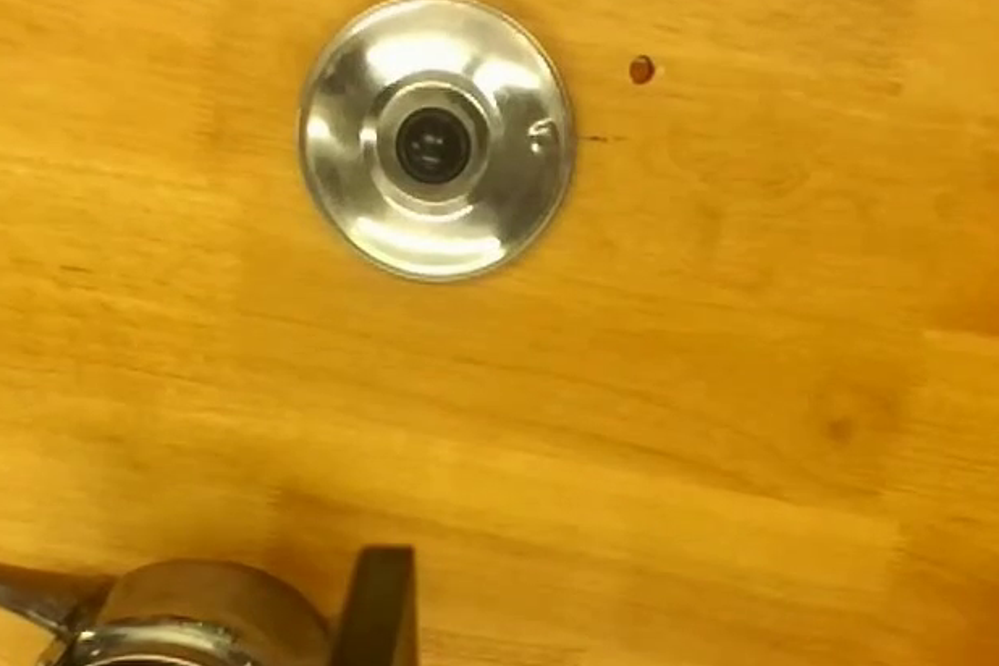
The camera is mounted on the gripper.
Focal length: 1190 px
Operator: Which word wrongly describes where the whole lid is relative to the kettle, left or right?
Robot: left
Operator: If the gripper were lined up over the whole lid but meant to reach the kettle, which way should it shift in the image, right or left?
Robot: left
